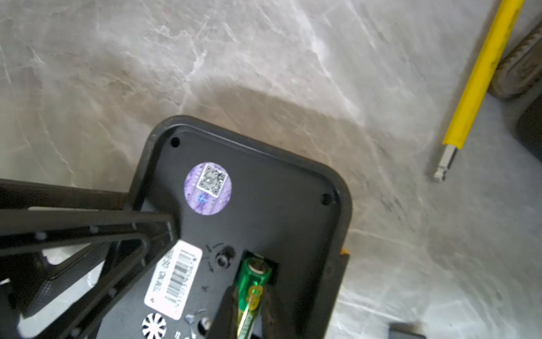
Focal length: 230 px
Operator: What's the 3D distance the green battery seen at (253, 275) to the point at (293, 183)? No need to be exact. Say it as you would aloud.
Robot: four centimetres
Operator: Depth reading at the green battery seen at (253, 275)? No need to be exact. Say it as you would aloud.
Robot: ten centimetres
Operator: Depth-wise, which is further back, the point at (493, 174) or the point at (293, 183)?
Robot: the point at (493, 174)
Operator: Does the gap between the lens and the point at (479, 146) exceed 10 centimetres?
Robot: yes
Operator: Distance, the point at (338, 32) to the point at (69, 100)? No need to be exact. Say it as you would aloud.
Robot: nineteen centimetres
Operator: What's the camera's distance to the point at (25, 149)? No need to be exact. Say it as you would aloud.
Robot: fifteen centimetres
